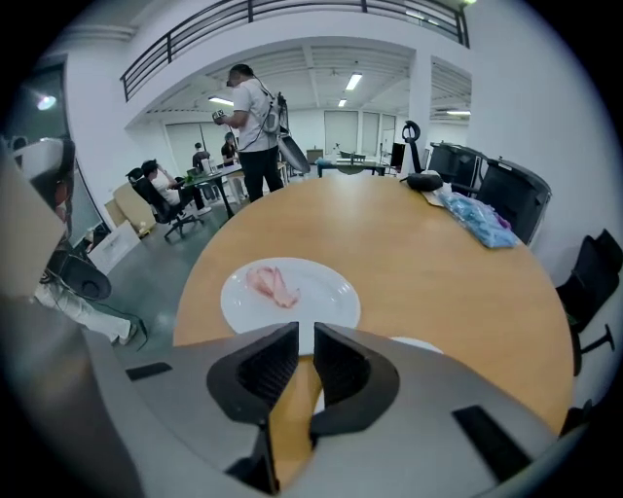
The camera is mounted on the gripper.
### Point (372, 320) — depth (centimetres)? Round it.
~15 cm

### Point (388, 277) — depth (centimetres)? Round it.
~19 cm

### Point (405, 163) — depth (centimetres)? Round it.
~177 cm

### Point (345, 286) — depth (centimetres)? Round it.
~18 cm

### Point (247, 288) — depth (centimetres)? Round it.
~19 cm

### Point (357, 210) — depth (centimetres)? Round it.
~35 cm

